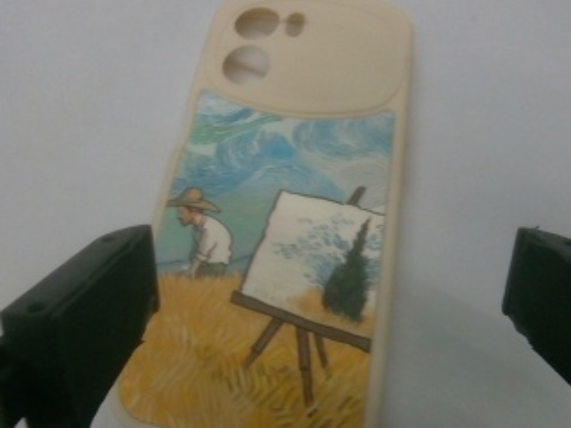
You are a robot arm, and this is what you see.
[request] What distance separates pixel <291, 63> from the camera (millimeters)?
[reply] About 148 millimeters.
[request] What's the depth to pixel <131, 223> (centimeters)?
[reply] About 14.6 centimeters.
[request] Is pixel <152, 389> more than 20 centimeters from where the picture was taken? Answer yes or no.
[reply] No.
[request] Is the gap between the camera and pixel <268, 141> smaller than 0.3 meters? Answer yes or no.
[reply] Yes.
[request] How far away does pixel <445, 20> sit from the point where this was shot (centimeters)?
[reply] About 16.5 centimeters.
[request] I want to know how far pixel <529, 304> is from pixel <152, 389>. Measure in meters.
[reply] About 0.102 meters.
